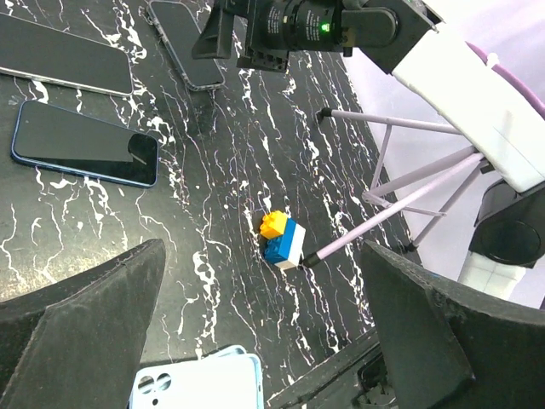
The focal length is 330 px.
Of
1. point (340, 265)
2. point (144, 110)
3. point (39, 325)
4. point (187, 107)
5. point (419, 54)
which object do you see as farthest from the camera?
point (340, 265)

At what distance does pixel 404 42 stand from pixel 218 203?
29.2 centimetres

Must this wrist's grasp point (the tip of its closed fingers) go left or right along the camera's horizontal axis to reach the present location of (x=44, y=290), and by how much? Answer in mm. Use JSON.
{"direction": "left", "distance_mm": 57}

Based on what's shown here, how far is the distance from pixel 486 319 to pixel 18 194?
0.38 m

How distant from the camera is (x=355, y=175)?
72.3 centimetres

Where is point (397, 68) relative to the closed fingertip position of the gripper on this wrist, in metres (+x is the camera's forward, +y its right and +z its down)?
(0.183, 0.133, -0.157)

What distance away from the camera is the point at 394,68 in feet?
1.09

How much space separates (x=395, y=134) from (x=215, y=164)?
1.749ft

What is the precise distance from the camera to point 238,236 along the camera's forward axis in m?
0.47

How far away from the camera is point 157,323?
36.2cm

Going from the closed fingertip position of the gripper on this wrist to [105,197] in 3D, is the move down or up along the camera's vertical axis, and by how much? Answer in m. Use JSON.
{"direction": "up", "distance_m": 0.029}

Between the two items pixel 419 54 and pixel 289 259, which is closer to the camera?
pixel 419 54

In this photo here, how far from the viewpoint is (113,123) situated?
0.41 meters

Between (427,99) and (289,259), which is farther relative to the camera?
(289,259)

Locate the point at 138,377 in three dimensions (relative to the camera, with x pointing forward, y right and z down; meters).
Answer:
(0.322, -0.125, 0.166)

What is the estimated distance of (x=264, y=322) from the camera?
45.1cm

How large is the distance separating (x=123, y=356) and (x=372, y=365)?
538 mm

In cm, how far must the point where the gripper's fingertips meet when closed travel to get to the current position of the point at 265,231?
34.2

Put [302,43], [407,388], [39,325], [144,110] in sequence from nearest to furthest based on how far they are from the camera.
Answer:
[39,325]
[407,388]
[302,43]
[144,110]

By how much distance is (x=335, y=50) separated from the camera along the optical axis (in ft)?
1.22

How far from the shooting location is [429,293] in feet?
0.29

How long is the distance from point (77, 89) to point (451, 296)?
44.1cm

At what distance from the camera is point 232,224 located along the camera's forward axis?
0.47m

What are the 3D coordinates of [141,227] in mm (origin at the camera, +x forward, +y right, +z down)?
(387, -145, 23)

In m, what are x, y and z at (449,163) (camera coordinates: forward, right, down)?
(0.522, 0.289, -0.069)

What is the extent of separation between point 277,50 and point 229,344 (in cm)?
37.8

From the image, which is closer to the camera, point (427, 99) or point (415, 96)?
point (427, 99)
